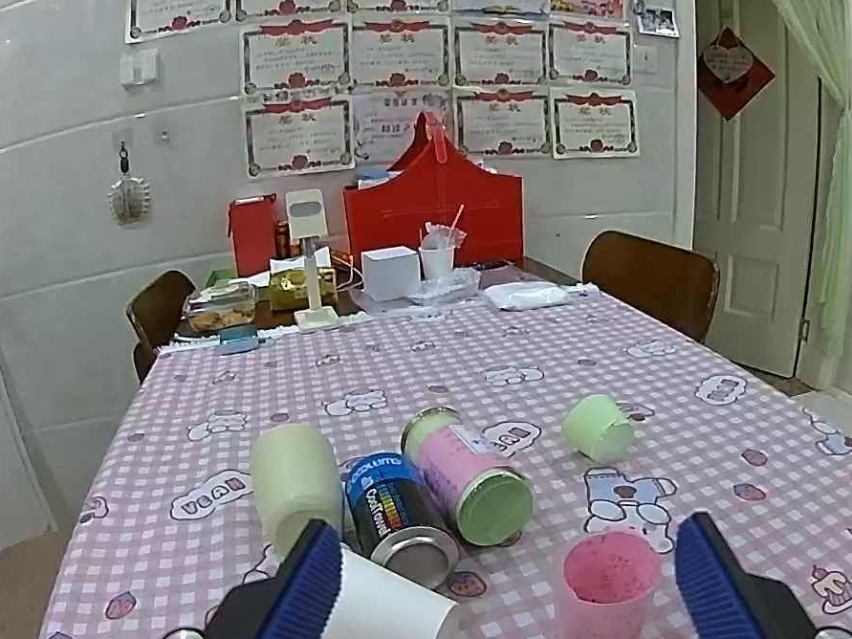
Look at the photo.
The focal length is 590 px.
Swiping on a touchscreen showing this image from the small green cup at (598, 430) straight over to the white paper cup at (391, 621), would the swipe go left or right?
left
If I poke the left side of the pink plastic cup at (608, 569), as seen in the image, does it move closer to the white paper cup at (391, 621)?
no
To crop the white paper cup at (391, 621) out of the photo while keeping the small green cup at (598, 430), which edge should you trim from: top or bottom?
bottom
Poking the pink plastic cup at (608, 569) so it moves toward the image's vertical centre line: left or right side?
right
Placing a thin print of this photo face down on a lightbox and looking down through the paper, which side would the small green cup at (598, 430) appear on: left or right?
left
